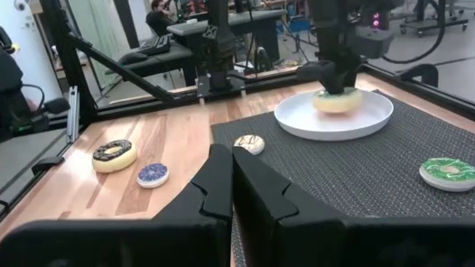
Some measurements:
For someone standing behind the camera and looking the same way, is the green donut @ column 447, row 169 to their left or right? -> Right
If I flick the green donut sideways toward whichever left-or-right border of the image is closest, does it go right or left? -> Right
